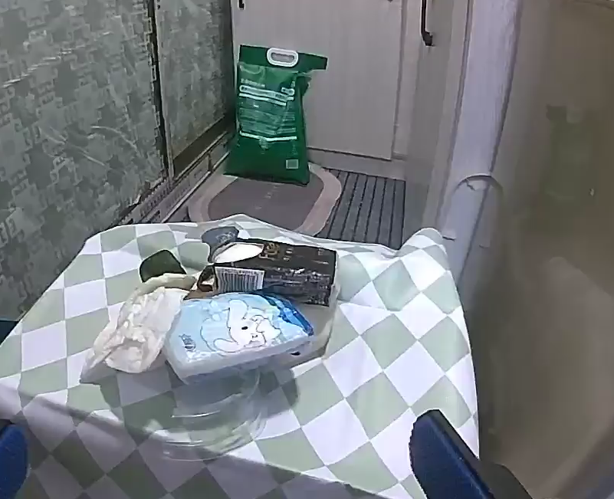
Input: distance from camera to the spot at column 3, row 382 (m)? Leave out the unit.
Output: 0.219
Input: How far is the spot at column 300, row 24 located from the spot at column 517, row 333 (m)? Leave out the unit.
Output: 1.226
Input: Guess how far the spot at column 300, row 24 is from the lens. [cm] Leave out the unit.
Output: 133.6
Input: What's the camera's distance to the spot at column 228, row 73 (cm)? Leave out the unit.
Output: 156.4
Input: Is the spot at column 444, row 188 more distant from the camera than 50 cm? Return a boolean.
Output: true
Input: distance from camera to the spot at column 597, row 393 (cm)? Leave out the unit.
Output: 20.4
